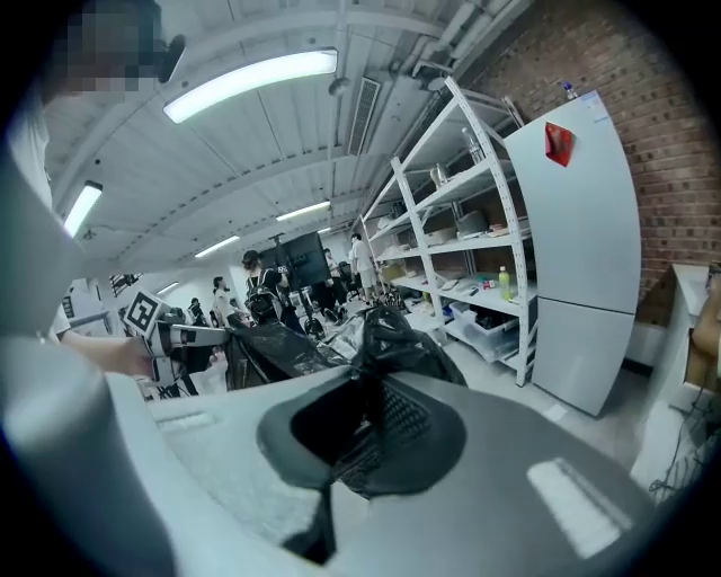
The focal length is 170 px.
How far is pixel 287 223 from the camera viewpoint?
4754mm

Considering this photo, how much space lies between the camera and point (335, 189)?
3.88 meters

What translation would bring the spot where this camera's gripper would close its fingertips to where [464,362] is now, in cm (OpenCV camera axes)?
(96.7, 67.2, 125.9)

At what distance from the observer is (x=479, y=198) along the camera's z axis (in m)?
1.41

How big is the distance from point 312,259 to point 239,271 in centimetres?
464.2

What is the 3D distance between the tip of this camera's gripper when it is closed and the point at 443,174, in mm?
1526

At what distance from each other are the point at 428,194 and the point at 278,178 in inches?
101.30

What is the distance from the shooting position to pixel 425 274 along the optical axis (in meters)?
2.50

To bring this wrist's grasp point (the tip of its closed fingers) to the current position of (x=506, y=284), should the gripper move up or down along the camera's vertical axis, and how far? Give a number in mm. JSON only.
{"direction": "up", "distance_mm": 55}

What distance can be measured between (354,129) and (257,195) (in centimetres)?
232.5

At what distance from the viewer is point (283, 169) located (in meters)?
2.13

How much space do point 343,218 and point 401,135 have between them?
3.91m

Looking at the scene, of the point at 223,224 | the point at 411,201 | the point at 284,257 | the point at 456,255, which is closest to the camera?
the point at 411,201

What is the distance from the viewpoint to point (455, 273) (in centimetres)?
207.1

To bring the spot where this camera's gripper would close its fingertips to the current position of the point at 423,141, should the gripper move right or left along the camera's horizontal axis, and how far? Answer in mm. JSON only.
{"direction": "right", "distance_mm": 469}

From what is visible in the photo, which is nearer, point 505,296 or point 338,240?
point 505,296

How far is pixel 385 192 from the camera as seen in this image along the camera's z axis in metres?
1.99

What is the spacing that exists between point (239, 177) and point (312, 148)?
4.008ft

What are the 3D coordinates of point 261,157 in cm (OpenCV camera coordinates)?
(-142.8, -182.4, 187.2)

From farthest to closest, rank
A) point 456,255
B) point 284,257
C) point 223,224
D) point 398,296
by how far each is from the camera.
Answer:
point 223,224 → point 398,296 → point 284,257 → point 456,255

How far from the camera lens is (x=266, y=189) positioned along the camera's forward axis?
2794mm

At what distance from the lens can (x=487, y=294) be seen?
1.13 metres

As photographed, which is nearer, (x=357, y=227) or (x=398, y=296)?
(x=398, y=296)

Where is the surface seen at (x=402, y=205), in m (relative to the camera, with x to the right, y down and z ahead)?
(0.528, -1.029, 2.050)

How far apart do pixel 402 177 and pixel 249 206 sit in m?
3.35

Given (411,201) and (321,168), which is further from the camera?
(321,168)

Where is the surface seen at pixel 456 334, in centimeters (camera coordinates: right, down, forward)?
(94.5, 49.1, 152.9)
